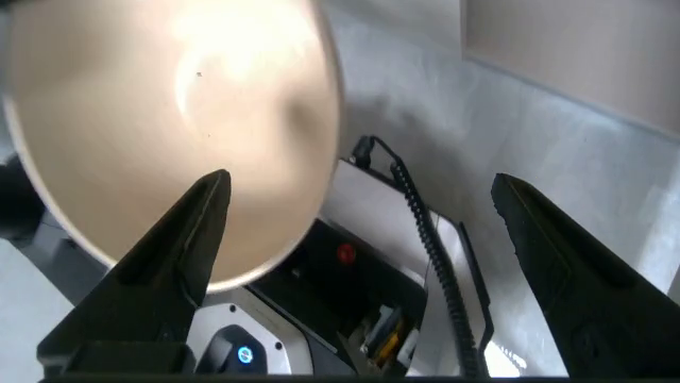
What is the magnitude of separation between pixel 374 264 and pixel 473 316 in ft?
0.48

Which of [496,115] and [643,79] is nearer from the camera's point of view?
[643,79]

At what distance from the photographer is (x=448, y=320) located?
0.46m

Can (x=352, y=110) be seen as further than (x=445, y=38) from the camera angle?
Yes

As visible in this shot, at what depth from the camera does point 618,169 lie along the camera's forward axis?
564 millimetres

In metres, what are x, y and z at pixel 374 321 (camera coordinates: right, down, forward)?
(0.049, 0.179, 0.475)

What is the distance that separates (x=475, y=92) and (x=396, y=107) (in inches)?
5.91

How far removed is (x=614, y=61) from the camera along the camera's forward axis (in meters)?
0.47

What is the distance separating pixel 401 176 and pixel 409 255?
0.11 m

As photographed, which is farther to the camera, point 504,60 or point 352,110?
point 352,110

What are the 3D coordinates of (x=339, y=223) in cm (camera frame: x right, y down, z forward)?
(0.2, 5.0, 52.1)

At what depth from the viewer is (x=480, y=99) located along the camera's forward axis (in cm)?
64.7

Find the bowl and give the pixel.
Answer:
(159, 117)

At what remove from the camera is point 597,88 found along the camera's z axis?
47.6 centimetres

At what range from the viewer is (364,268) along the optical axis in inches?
19.86

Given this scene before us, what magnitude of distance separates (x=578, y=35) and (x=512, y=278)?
0.40 metres

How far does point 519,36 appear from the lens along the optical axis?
510 mm

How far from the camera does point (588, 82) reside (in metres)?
0.48
